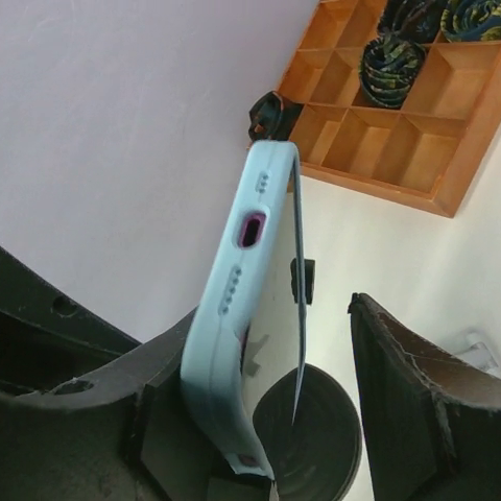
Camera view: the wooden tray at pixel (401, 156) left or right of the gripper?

right

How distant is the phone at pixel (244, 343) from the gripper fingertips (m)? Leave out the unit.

0.06

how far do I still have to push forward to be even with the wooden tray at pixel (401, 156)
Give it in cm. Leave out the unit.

33

